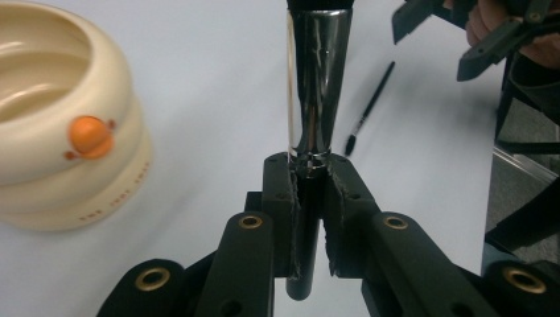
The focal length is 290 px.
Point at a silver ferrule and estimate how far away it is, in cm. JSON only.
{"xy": [317, 28], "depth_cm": 6.8}
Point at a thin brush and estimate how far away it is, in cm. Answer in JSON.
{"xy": [350, 143], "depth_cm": 27.1}
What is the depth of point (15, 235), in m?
0.178
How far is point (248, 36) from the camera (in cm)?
32.6
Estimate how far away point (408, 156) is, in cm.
28.9
